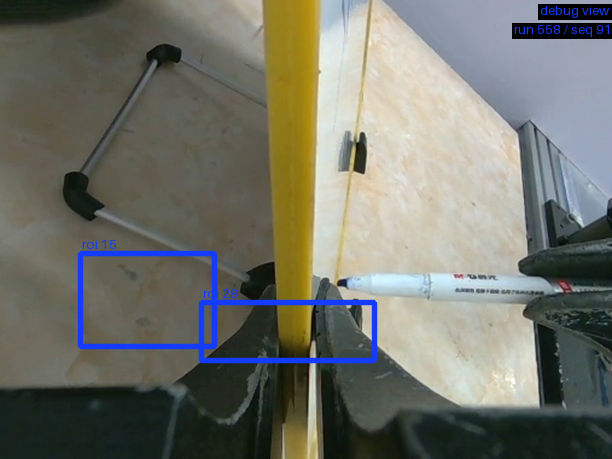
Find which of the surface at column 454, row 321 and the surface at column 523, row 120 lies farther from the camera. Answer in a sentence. The surface at column 523, row 120 is further away.
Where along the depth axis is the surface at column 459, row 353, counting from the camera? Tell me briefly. Estimated at 379 mm.
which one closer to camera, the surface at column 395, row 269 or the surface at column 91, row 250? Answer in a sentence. The surface at column 91, row 250 is nearer the lens.
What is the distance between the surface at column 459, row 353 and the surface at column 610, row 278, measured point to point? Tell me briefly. Around 210 mm.
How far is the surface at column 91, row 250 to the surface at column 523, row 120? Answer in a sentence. They're about 767 mm apart.
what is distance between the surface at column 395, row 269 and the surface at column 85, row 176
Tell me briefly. approx 225 mm
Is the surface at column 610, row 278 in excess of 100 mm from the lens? yes
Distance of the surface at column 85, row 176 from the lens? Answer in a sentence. That's 256 mm.
